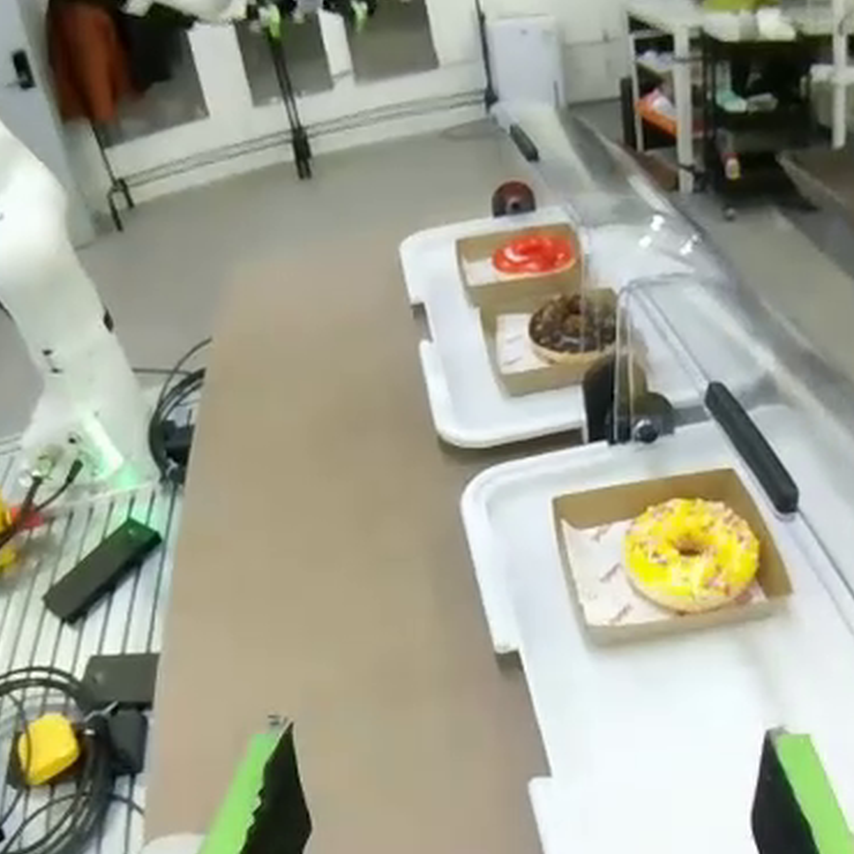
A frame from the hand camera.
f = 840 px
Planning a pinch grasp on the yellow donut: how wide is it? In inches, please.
I'd estimate 3.6 inches.
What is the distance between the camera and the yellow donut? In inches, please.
About 22.6 inches from the camera.
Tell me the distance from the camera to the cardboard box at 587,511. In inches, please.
Depth: 24.5 inches.
